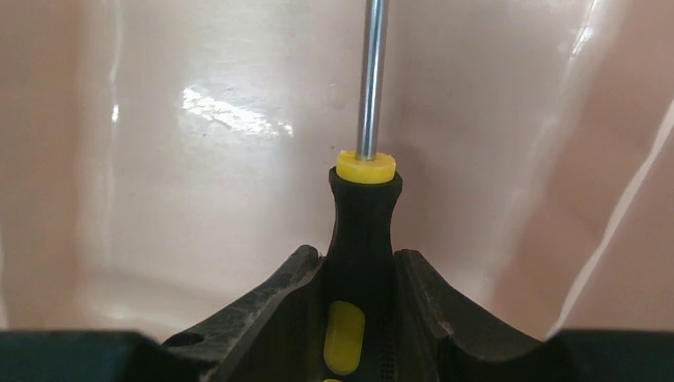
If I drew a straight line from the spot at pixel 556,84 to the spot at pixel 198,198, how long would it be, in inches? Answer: 5.2
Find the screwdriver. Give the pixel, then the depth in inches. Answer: 360,266, 4.6in
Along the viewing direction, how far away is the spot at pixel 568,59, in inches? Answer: 5.6
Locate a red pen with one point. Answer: Red pen not found
